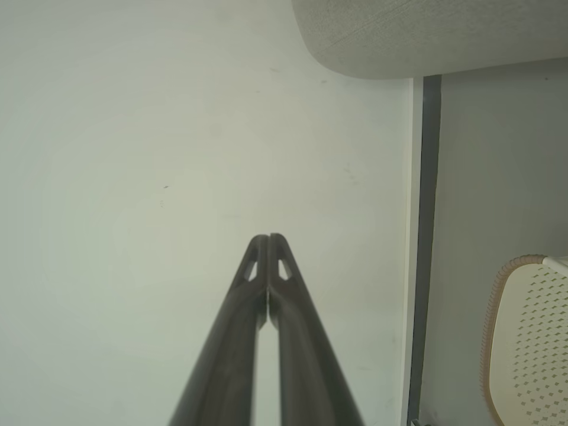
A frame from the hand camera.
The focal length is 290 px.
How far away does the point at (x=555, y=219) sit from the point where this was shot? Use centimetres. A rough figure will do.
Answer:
42 cm
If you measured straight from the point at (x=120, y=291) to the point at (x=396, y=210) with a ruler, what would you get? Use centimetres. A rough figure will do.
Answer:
63 cm
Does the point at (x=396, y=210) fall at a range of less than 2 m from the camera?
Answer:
yes
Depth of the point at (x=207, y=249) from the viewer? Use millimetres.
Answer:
599 mm
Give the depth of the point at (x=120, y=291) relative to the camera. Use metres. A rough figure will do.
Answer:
0.59 m
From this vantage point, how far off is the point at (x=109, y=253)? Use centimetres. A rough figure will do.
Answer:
55 cm
